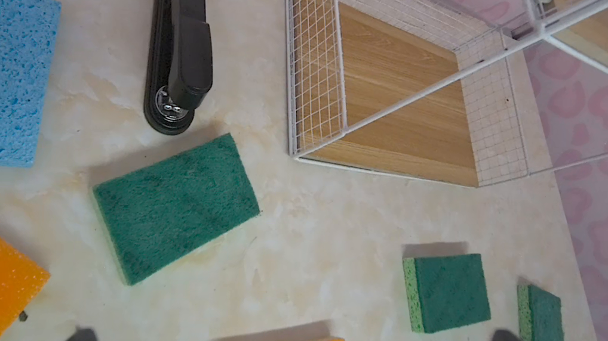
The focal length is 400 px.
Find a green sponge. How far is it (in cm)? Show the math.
Pixel: (167, 207)
Edges: (110, 236), (249, 181)
Apparent size = √((249 − 110)² + (236 − 181)²) = 149 px
True size ≈ 11.2 cm
Distance from the camera = focal length × true size ÷ apparent size = 400 × 11.2 ÷ 149 = 30.1 cm
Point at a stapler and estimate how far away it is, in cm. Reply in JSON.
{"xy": [179, 73], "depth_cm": 29.2}
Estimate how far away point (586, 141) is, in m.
0.714
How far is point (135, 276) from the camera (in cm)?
27.6
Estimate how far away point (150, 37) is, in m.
0.352
